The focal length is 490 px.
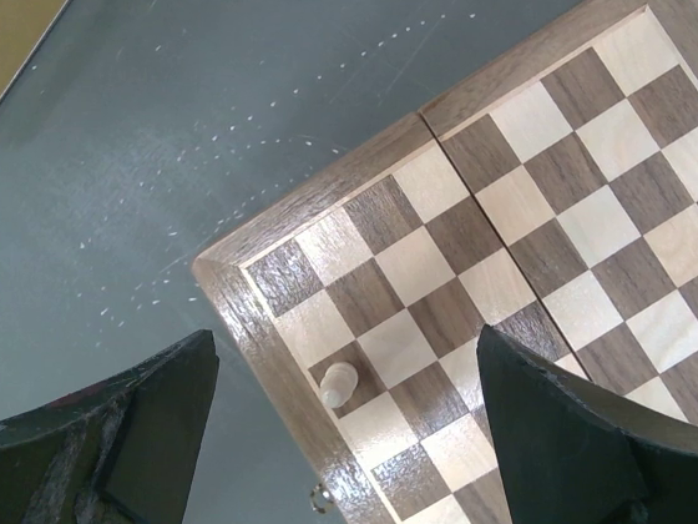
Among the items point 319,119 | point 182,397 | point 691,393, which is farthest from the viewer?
point 319,119

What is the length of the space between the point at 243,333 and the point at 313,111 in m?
0.130

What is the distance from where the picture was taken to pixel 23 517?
62 mm

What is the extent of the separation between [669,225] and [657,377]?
2.93 inches

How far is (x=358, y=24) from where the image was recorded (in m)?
0.278

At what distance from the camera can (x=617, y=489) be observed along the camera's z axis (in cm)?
7.0

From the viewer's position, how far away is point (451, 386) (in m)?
0.243

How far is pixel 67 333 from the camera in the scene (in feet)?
0.963

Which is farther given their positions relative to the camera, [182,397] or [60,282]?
[60,282]

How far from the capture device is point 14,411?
29.6cm

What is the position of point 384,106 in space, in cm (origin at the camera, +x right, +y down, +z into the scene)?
(2.0, -8.7, 27.5)

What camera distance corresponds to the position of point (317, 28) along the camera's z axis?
0.921ft

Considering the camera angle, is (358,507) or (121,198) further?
(121,198)

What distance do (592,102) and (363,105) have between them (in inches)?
4.67

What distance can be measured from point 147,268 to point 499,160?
20.6cm

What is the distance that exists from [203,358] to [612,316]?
0.644ft

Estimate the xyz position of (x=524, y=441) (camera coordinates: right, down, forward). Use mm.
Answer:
(40, 41, 108)

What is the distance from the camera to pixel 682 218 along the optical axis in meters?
0.233

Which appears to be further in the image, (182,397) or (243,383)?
(243,383)

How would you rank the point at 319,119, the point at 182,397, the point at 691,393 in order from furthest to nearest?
the point at 319,119 → the point at 691,393 → the point at 182,397

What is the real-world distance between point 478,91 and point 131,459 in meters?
0.223

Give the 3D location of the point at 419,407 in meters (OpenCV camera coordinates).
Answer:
(0.036, 0.074, 0.244)

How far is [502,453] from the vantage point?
0.405 ft
